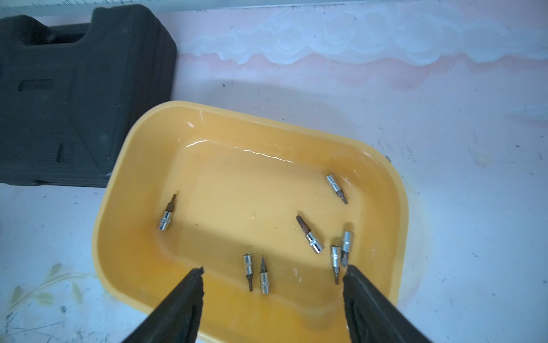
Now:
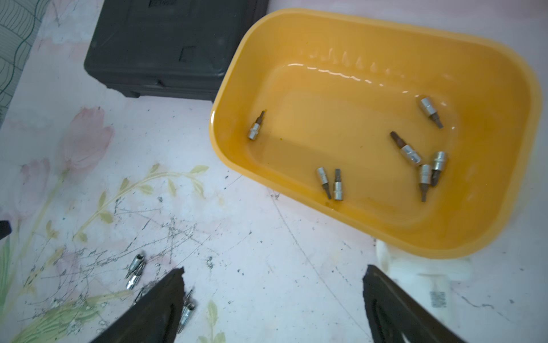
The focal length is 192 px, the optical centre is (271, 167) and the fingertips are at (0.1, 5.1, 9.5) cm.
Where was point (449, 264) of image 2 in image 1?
out of view
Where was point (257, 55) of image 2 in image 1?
[154, 144]
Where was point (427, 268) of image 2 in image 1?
out of view
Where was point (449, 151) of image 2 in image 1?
[355, 227]
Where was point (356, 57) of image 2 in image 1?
[259, 140]
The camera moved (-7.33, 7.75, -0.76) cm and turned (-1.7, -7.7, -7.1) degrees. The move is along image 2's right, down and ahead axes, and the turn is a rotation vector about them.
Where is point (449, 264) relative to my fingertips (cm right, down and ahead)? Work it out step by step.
In image 1: out of view, so can't triangulate
Estimated depth ≈ 15.2 cm
Right of the camera ≈ 14.1 cm
Down from the camera ≈ 7.2 cm
Offset = (right, down, depth) - fingertips = (14.1, 7.2, 15.2) - (0.1, 5.1, 9.5) = (14.0, 2.1, 5.7) cm
Between the fingers? no
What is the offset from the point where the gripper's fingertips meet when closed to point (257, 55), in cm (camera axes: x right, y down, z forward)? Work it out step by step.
In image 1: (154, 144)
Lens distortion: small, but non-square pixels can throw off triangulation
Estimated depth ≈ 21.8 cm
Right of the camera ≈ -1.6 cm
Down from the camera ≈ -11.8 cm
Offset = (right, down, depth) - fingertips = (-1.6, -11.8, 21.8) - (0.1, 5.1, 9.5) = (-1.7, -16.9, 12.3) cm
Between the fingers? no
